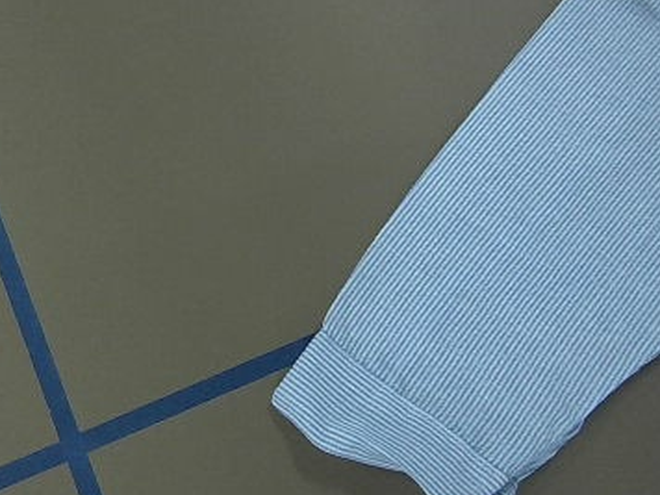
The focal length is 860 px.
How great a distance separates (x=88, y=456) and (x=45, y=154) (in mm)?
150

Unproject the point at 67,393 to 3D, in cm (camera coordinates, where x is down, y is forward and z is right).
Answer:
(7.1, 40.8, -12.6)

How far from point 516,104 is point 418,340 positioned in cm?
13.1

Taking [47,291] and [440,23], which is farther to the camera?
[440,23]

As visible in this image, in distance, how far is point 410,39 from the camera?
0.45 m

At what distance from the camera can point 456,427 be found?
1.361 ft

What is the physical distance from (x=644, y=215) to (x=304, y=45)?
189 mm

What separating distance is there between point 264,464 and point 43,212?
0.537 ft

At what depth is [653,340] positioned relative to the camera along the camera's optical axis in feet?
1.42

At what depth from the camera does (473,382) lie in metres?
0.42

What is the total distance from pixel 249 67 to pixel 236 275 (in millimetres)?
108

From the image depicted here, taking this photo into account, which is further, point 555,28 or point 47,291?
point 555,28

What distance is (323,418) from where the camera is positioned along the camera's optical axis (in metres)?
0.41

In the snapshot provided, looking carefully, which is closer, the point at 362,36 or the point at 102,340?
the point at 102,340

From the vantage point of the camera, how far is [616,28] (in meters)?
0.46

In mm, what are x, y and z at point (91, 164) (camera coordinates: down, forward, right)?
(-42, 426, -120)

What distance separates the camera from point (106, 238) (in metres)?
0.42

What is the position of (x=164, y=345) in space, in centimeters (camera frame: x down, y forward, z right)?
(4.8, 41.6, -8.0)

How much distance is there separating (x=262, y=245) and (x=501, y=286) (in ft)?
0.39

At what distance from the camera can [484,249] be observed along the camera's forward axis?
1.424ft

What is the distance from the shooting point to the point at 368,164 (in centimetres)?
43.8
